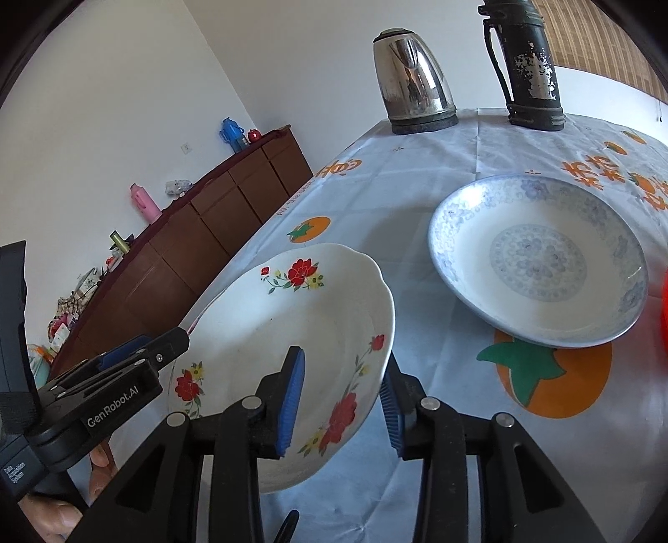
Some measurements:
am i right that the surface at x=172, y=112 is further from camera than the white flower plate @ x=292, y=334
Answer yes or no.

Yes

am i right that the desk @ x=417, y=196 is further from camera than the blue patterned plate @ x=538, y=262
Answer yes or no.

Yes

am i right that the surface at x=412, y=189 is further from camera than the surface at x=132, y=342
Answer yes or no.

Yes

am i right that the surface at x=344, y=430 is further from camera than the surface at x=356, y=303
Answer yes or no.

No

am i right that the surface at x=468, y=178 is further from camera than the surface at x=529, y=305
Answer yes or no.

Yes

